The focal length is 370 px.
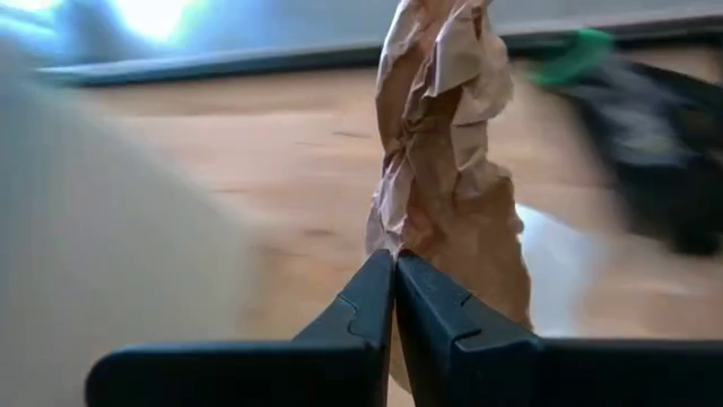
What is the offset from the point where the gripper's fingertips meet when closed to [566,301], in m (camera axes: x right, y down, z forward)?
(0.159, 0.062, 0.191)

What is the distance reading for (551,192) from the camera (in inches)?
13.09

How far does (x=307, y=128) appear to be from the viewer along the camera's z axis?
0.43m

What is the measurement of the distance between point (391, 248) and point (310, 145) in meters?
0.34

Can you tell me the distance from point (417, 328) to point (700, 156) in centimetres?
35.0

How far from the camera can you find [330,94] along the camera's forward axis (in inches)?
17.37

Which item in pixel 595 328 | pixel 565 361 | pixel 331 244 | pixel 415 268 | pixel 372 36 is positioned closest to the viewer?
pixel 565 361

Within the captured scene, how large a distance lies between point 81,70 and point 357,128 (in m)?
0.48

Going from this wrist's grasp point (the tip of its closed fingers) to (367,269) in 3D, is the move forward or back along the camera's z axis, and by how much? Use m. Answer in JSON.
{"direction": "back", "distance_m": 0.021}

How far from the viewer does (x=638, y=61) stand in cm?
34.3

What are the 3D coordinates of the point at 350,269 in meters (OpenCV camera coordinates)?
(-0.011, 0.065, 0.362)

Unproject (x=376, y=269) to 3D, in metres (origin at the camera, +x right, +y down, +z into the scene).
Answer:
(0.003, 0.016, 0.088)

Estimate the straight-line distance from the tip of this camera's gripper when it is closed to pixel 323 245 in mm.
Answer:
275

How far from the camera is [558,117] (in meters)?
0.35

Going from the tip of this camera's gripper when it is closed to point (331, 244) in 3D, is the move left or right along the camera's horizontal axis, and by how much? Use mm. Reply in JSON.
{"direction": "left", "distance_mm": 42}

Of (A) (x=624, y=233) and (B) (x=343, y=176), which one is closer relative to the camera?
(A) (x=624, y=233)

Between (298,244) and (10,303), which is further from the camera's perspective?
(10,303)

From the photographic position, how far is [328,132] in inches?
16.68

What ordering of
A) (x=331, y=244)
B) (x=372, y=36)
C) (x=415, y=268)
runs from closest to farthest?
1. (x=415, y=268)
2. (x=331, y=244)
3. (x=372, y=36)

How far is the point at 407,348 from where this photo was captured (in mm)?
88

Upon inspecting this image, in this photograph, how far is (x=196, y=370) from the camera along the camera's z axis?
0.03 m

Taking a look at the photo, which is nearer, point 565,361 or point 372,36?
point 565,361

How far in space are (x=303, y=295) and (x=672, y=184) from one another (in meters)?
0.34

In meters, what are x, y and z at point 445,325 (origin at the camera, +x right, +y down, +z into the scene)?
(0.014, 0.021, 0.063)

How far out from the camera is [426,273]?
0.09 metres

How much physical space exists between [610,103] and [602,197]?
0.09 m

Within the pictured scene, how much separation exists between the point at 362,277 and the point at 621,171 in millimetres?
321
